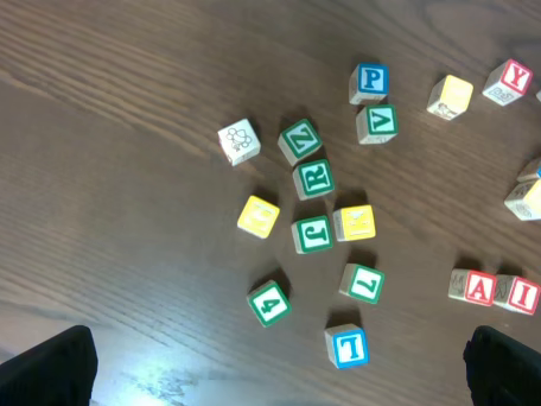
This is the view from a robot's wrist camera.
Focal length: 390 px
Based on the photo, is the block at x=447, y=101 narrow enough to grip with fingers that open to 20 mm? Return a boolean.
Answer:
False
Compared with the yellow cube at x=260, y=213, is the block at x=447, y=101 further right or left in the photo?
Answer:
Right
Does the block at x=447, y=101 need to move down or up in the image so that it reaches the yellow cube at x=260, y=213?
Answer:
Down
